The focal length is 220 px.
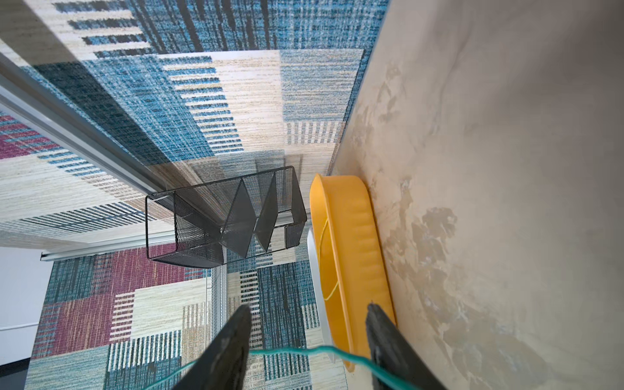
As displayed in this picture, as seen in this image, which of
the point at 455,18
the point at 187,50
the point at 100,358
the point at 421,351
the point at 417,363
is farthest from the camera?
the point at 100,358

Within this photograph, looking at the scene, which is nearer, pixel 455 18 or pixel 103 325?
pixel 455 18

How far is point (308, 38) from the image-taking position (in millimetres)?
267

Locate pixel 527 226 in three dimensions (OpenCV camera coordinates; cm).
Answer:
(11.2, 1.6, 11.2)

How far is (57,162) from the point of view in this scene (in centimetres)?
37.0

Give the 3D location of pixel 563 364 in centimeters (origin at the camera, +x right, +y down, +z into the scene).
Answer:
(12.2, 7.7, 10.4)

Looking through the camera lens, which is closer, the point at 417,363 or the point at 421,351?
the point at 417,363

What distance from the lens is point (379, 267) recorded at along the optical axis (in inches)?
10.82

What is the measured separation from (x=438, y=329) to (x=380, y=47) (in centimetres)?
26.1

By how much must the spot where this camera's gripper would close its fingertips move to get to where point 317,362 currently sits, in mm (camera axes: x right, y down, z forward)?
(28, 470, 624)

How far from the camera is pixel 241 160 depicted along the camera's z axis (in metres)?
0.487

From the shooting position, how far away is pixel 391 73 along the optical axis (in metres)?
0.215

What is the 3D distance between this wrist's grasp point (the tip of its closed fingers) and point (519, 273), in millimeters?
119

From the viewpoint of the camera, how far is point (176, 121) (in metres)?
0.353

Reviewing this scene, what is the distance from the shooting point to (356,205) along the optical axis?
286 millimetres

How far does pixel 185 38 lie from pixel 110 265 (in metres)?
0.868

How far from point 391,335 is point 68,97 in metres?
0.425

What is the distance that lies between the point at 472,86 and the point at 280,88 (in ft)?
0.839

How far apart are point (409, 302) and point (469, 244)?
11.5 centimetres

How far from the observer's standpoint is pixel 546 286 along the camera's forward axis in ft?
0.352

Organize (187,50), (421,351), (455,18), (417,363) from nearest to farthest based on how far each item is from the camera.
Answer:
1. (417,363)
2. (455,18)
3. (421,351)
4. (187,50)

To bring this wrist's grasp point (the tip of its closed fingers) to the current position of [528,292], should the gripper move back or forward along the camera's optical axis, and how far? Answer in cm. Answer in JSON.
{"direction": "forward", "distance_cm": 2.1}

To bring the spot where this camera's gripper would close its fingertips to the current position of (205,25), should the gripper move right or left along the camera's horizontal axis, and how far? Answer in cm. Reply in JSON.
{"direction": "left", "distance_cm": 11.1}

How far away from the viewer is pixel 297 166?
0.547 meters

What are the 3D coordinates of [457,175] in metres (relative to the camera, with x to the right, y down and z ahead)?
(0.103, -0.011, 0.152)

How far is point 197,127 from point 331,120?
235 millimetres

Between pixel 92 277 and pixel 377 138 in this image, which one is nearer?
pixel 377 138
